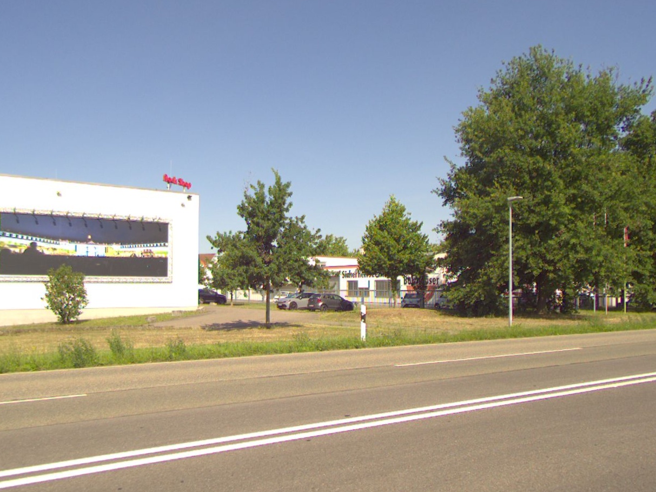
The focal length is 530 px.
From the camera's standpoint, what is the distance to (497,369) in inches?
368

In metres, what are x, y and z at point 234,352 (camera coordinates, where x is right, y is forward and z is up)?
(-2.13, 11.84, -2.33)

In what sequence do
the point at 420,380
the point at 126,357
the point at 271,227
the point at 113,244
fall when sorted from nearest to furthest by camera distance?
the point at 420,380, the point at 126,357, the point at 271,227, the point at 113,244

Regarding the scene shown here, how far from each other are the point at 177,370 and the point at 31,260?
28.7 metres

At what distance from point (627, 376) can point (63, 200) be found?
3378 cm

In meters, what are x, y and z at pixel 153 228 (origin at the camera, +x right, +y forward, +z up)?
(-12.73, 37.58, 1.24)

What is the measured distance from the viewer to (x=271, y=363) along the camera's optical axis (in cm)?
1005

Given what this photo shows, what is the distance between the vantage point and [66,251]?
33.6 m

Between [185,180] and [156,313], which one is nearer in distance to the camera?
[156,313]

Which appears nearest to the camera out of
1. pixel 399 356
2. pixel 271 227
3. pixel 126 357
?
pixel 126 357

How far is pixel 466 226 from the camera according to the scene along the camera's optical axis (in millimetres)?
37925

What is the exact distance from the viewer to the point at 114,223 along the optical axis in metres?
35.8

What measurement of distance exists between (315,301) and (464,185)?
13641 mm

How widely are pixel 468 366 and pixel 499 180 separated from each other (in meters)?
27.0

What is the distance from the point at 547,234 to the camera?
31612mm

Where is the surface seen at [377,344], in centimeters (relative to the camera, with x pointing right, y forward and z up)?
(124, 1384, -244)

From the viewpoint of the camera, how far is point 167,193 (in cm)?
3841

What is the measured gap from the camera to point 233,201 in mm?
23406

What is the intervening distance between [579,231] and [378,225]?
11.7 meters

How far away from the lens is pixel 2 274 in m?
31.1

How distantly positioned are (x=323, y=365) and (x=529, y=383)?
3430mm

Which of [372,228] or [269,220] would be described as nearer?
[269,220]

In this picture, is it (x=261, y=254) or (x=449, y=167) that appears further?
(x=449, y=167)
